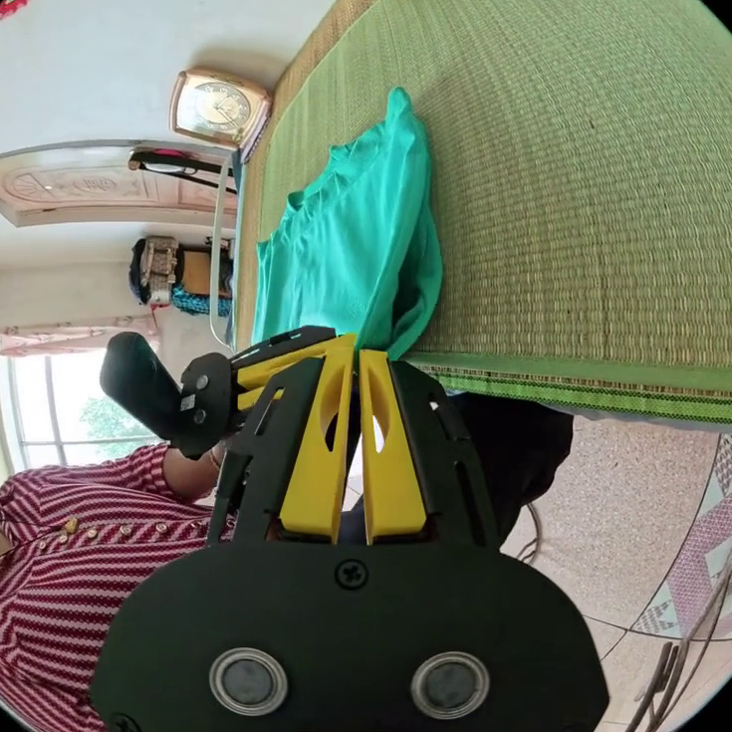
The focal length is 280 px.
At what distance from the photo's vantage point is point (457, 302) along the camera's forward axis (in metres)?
0.254

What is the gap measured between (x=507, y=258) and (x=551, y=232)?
4.4cm

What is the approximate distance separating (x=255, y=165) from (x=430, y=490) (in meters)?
1.171

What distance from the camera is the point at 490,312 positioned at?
22.6cm

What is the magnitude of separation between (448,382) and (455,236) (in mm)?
144

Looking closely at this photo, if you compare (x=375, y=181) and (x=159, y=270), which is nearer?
(x=375, y=181)

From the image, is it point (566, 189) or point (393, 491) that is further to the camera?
point (566, 189)

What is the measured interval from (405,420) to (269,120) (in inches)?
45.09

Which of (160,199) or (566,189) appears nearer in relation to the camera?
(566,189)

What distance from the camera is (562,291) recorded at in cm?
17.6

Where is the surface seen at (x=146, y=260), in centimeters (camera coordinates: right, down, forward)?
(-170.4, -82.8, 164.5)

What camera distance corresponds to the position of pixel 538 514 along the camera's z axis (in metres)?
0.743

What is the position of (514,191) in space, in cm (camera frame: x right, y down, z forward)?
(13.1, -14.8, 19.2)

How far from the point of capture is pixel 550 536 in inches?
27.48

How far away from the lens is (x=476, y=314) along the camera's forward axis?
0.784 feet

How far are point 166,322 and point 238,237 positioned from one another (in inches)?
82.56

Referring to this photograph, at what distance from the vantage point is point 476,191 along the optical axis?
8.69 inches

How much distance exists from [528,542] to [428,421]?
41.34 inches

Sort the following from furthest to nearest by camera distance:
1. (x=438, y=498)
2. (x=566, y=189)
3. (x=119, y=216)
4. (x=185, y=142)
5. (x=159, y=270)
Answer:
(x=159, y=270)
(x=119, y=216)
(x=185, y=142)
(x=566, y=189)
(x=438, y=498)

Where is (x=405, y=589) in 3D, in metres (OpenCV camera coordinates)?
(0.008, 0.043, 0.043)

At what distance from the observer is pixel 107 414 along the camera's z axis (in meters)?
2.173

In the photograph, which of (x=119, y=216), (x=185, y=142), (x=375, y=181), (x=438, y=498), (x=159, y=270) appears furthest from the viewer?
(x=159, y=270)

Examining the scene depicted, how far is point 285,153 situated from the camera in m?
0.602
